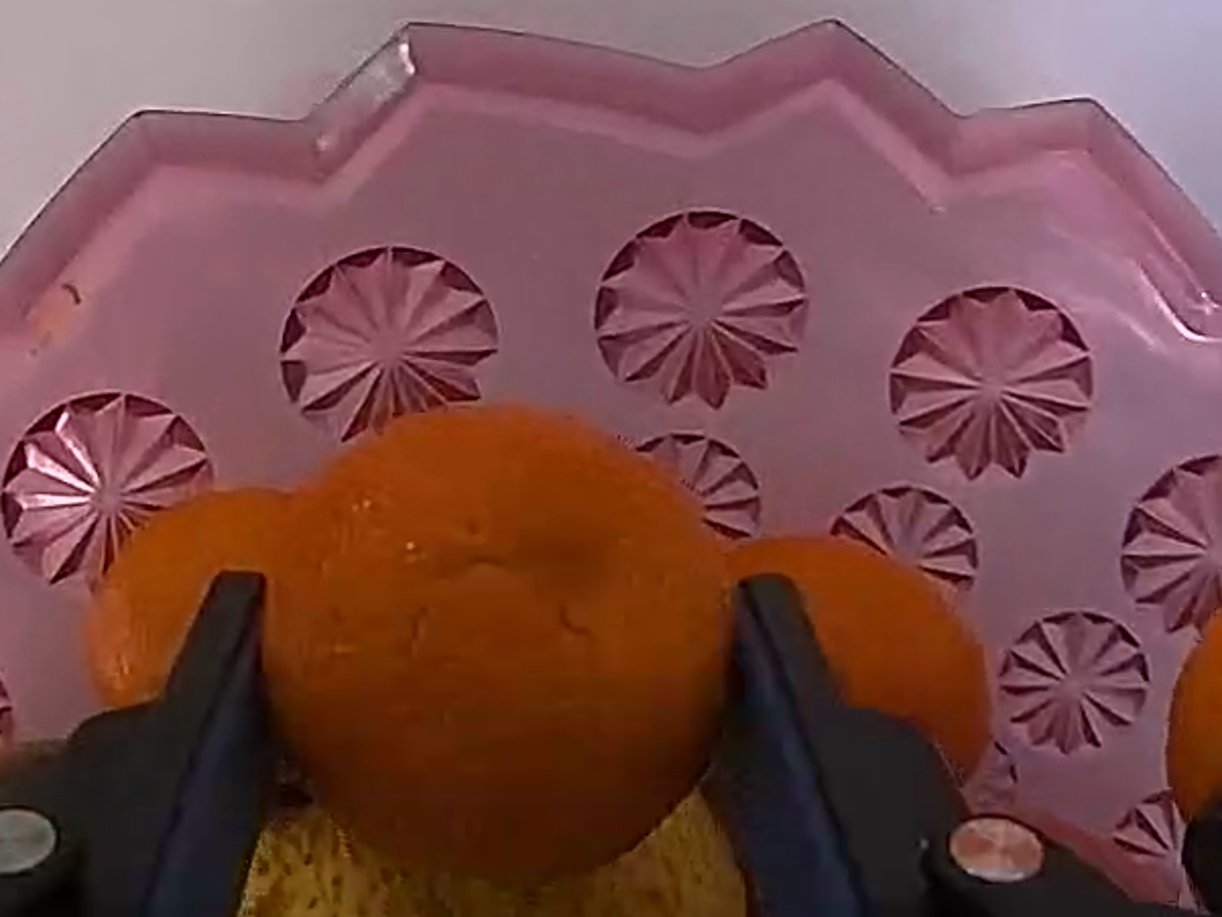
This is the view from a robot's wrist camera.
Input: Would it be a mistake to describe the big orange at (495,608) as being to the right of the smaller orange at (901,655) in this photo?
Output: yes
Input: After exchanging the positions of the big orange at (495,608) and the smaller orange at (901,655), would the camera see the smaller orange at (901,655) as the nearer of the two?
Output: yes
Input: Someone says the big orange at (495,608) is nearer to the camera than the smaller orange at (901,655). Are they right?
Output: yes
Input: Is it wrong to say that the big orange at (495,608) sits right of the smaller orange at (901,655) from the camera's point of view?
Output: yes
